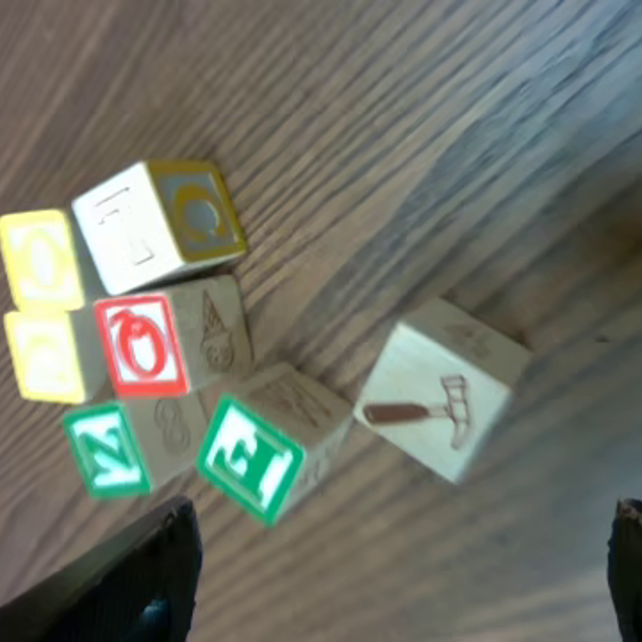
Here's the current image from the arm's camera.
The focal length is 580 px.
1. Would a gripper nudging the yellow block at column 36, row 234 straight to the image's closest side edge push it right or left?
Left
2. Suppose someone exchanges the positions of the yellow block at column 36, row 234 and the pale block at column 432, row 402; where would the pale block at column 432, row 402 sit relative to the yellow block at column 36, row 234 in the photo, left or right?
Left
3. Which of the yellow block at column 36, row 234 or the pale block at column 432, row 402 sits with a smaller gap to the image's upper border?
The yellow block
